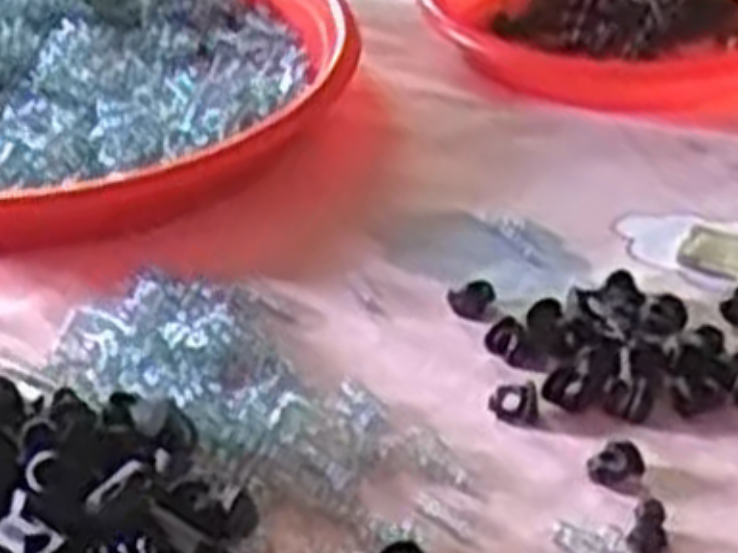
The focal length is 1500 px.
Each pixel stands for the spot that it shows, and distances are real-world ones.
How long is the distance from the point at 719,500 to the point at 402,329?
11.7 cm

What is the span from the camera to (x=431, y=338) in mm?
476

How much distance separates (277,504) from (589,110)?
0.274 m

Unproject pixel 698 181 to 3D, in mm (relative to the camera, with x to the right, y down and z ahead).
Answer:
(121, -35, 564)

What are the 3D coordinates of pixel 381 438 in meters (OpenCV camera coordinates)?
(0.004, 0.046, 0.424)

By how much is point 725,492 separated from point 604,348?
0.201 ft

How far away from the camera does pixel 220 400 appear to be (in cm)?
42.7

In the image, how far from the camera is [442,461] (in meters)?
0.419

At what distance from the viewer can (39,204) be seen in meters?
0.502

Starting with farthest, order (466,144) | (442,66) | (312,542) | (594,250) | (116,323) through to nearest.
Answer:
1. (442,66)
2. (466,144)
3. (594,250)
4. (116,323)
5. (312,542)

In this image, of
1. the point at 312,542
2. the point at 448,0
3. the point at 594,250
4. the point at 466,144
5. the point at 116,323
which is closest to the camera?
the point at 312,542

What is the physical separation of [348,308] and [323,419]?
0.207 ft

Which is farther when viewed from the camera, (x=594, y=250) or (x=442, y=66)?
(x=442, y=66)

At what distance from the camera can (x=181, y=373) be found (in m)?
0.438

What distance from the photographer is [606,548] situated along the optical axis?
0.387m

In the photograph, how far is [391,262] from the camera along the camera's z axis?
508 millimetres

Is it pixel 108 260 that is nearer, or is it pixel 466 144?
pixel 108 260

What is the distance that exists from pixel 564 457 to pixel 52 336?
0.538ft

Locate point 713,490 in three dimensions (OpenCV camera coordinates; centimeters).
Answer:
(9.4, 5.8, 41.2)

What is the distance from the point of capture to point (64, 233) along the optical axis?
0.512 meters

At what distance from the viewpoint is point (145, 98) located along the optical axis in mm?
562

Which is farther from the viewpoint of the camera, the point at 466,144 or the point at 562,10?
the point at 562,10

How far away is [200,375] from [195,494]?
6.5 cm
